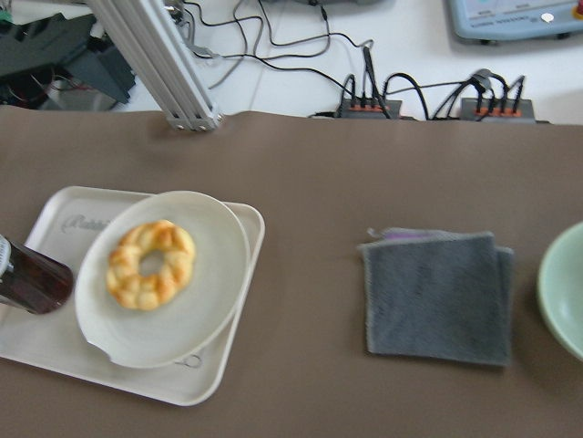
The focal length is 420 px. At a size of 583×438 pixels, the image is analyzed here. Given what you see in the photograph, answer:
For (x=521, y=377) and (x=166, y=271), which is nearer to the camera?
(x=521, y=377)

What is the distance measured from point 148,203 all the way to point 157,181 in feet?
0.176

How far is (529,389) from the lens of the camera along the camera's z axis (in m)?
0.371

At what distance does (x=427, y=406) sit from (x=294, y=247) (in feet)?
0.678

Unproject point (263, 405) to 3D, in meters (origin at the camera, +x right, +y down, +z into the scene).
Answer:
(-0.028, 0.185, 0.414)

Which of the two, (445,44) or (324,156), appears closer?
(324,156)

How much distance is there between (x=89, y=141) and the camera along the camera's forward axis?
670 millimetres

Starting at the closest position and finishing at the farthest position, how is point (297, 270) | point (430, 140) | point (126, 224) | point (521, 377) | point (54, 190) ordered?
1. point (521, 377)
2. point (297, 270)
3. point (430, 140)
4. point (126, 224)
5. point (54, 190)

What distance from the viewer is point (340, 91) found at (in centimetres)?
73.7

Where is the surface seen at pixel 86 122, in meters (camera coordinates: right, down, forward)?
(-0.340, -0.157, 0.696)

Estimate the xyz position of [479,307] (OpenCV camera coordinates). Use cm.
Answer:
(18.3, 8.8, 41.3)

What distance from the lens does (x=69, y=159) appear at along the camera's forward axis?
0.660 meters

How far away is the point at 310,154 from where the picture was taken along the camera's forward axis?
0.550 m

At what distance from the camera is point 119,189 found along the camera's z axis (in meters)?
0.604

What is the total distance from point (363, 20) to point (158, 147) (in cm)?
46.5

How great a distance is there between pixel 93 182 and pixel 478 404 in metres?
0.568

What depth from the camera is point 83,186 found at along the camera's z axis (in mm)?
624

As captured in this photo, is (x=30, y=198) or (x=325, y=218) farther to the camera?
(x=30, y=198)

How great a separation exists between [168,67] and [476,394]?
48.6 cm

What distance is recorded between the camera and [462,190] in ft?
1.578

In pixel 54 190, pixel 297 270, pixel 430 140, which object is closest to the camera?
pixel 297 270

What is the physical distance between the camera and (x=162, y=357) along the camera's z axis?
1.490ft

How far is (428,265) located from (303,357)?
16.1 cm
